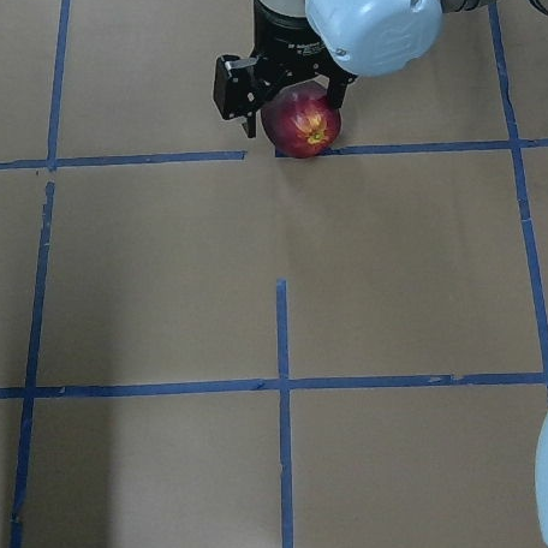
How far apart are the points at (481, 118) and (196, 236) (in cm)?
32.5
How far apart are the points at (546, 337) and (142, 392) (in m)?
0.385
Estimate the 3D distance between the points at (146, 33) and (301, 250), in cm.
31.3
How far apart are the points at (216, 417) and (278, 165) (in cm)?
26.1
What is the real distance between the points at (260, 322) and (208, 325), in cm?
5.0
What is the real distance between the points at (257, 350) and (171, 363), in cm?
8.3
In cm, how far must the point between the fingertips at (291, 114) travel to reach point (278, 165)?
7.2
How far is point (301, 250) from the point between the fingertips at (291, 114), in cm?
13.6
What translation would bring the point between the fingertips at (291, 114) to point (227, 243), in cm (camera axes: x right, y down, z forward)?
-6.3, 12.8, 1.8
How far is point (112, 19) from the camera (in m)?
0.968
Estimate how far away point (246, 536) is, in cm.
73.0
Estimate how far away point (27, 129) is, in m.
0.910
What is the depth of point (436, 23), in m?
0.522
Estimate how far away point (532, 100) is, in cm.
89.7
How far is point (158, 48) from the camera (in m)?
0.947
